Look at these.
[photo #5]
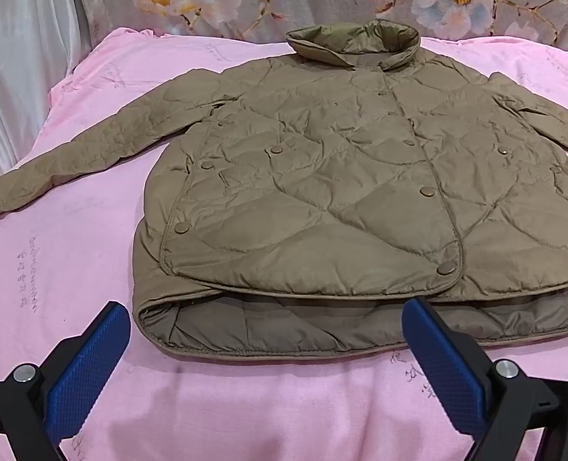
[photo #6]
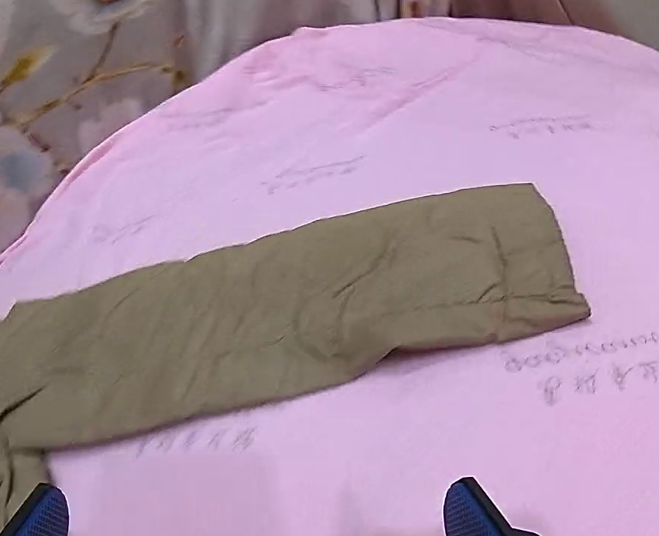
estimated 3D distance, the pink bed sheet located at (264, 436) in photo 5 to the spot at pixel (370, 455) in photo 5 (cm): 6.3
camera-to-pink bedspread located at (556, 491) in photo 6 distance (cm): 16.7
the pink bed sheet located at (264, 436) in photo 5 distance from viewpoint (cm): 17.0
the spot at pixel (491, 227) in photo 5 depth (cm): 22.3
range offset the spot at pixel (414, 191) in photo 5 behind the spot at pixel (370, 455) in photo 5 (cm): 10.8
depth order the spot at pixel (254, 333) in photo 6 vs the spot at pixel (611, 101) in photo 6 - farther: spot at pixel (611, 101) in photo 6
